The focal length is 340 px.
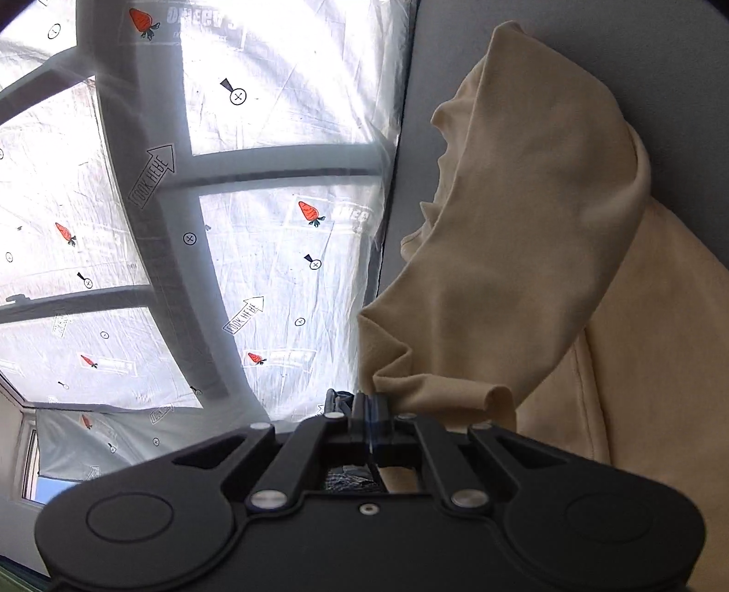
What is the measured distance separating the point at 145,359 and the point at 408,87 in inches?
37.30

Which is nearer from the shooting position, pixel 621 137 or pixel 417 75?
pixel 621 137

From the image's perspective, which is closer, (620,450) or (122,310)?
(620,450)

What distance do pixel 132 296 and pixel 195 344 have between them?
0.727ft

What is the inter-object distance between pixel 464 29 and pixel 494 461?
410mm

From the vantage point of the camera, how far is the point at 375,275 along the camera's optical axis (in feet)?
2.538

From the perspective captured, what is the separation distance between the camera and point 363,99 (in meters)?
0.513

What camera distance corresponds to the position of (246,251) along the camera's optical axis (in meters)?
0.675

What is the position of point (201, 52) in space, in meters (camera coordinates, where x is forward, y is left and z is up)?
(0.380, 0.248, 0.374)

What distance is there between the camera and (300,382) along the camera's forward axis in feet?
3.407

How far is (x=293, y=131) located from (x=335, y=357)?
67.1cm

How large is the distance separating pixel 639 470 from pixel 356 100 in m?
0.599

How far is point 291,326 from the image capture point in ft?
2.891

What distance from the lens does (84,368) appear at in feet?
2.692

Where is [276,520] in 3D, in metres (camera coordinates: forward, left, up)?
(0.048, 0.015, -0.038)

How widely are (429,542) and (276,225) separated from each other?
66.2 centimetres

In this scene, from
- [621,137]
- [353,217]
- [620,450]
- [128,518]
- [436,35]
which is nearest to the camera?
[128,518]

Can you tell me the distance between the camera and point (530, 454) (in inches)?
2.74

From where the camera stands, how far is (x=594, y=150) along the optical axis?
0.412ft

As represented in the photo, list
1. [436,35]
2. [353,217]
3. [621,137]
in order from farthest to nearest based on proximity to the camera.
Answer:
[353,217], [436,35], [621,137]

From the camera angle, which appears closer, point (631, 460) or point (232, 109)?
point (631, 460)

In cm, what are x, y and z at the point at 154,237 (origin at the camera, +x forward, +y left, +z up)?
(58.8, 42.0, 12.3)

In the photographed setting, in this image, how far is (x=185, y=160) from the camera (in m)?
0.500
